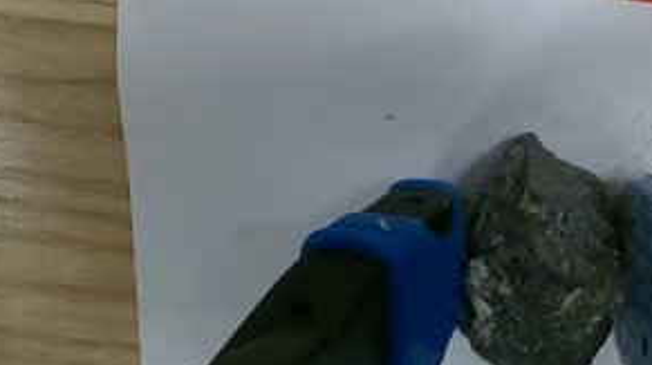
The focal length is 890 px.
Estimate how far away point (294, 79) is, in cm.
11.4
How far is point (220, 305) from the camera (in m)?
0.128
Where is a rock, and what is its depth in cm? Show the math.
Location: (545, 249)
Edges: (469, 259), (620, 272)
Apparent size = √((620 − 469)² + (272 − 259)²) = 152 px
True size ≈ 2.2 cm
Distance from the camera = focal length × true size / apparent size = 890 × 2.2 / 152 = 12.9 cm
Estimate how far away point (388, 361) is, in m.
0.115
